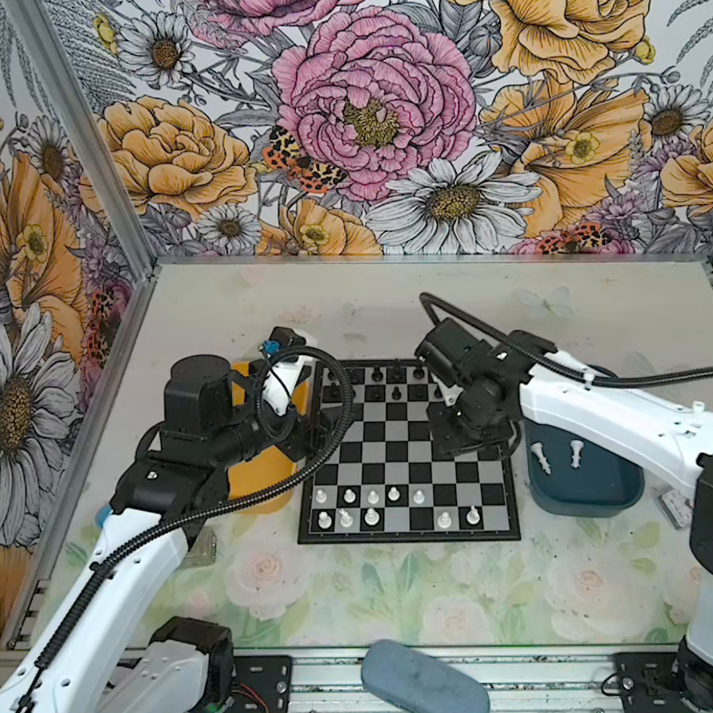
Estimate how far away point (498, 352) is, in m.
0.625
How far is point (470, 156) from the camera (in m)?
1.092
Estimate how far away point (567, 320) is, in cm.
116.2
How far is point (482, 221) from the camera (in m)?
1.208
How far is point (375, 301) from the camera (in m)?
1.174
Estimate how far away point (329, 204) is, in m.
1.176
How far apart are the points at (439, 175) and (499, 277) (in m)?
0.241
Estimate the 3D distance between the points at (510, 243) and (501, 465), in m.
0.510
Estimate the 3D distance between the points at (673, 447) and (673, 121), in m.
0.742
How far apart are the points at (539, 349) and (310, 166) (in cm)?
65.8
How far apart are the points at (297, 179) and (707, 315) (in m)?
0.818
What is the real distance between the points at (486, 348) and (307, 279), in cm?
61.2
